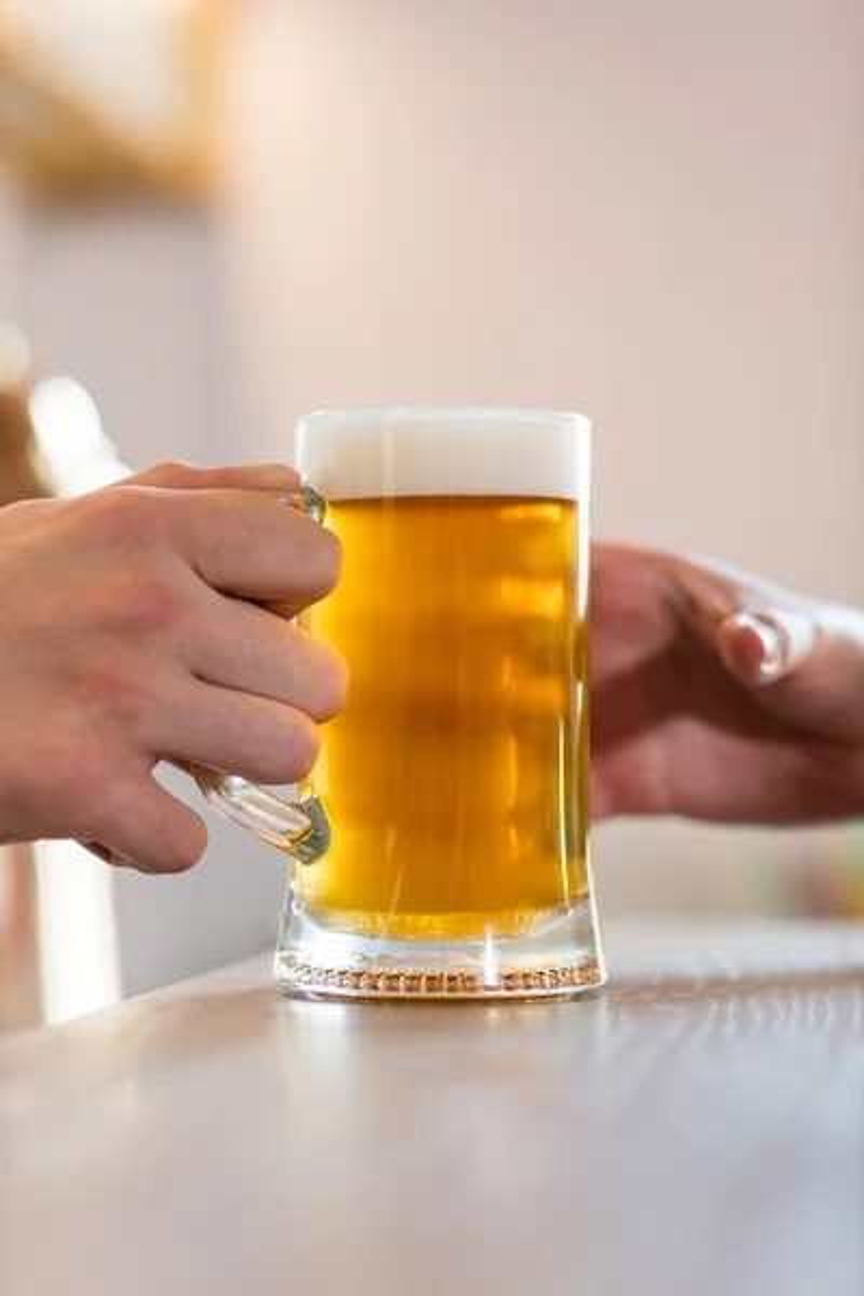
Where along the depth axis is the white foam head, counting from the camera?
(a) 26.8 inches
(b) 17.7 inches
(a) 26.8 inches
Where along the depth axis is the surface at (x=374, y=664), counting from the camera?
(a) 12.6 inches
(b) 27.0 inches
(b) 27.0 inches
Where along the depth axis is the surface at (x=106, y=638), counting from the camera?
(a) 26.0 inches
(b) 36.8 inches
(a) 26.0 inches
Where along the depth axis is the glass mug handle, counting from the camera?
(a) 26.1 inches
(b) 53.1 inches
(a) 26.1 inches
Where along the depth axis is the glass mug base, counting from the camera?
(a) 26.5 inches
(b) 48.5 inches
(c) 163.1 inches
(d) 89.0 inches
(a) 26.5 inches
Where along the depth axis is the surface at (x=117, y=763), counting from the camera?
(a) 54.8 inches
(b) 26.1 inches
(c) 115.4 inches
(b) 26.1 inches
